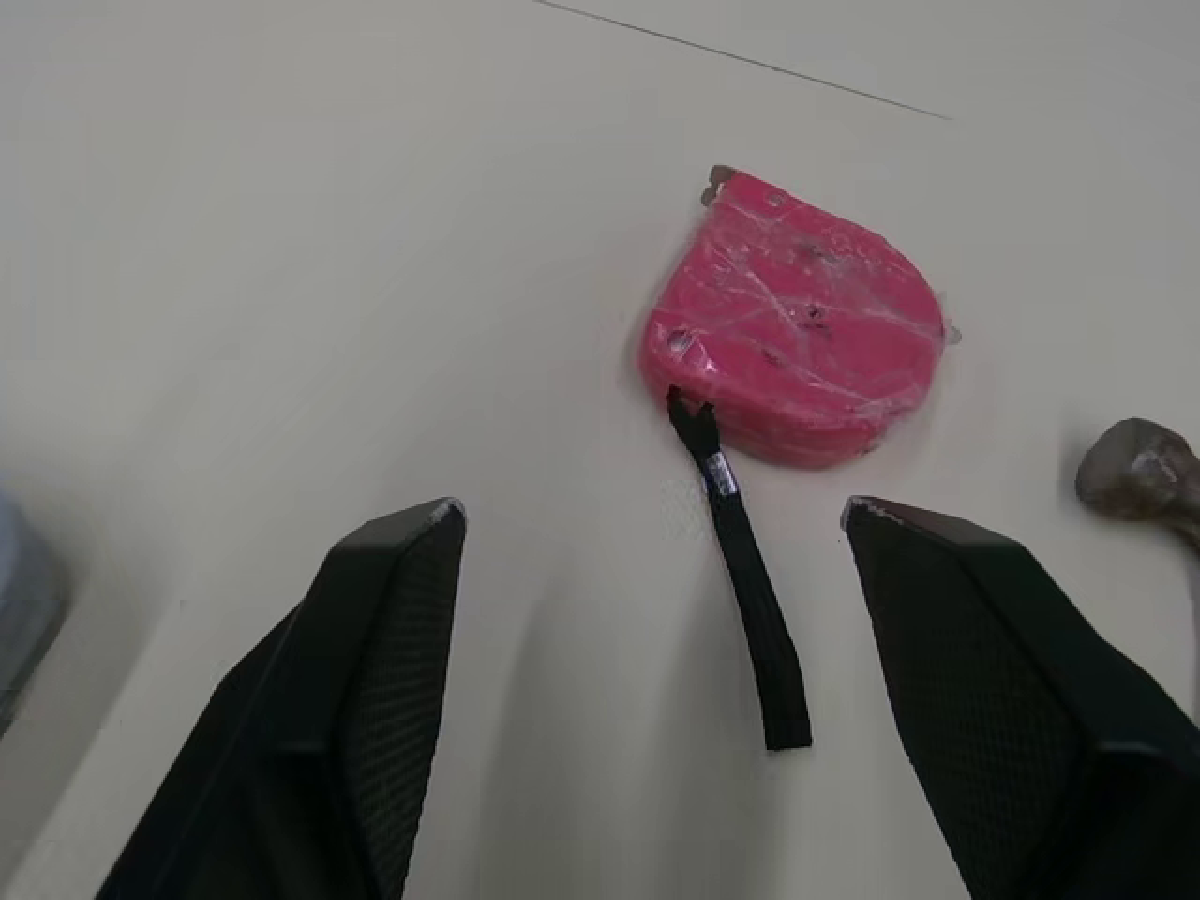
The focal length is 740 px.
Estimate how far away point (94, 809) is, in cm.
10.9
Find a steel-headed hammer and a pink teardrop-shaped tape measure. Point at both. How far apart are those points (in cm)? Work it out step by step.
Steel-headed hammer: at (1144, 469), depth ≈ 14.6 cm
Pink teardrop-shaped tape measure: at (799, 366), depth ≈ 14.5 cm
Offset in the image plane ≈ 7.3 cm
Depth offset = 14.6 − 14.5 = 0.1 cm
Distance = √(offset in the image plane² + depth offset²) = √(7.3² + 0.1²) = 7.3 cm
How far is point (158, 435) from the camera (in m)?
0.14
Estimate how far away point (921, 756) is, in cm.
8.4
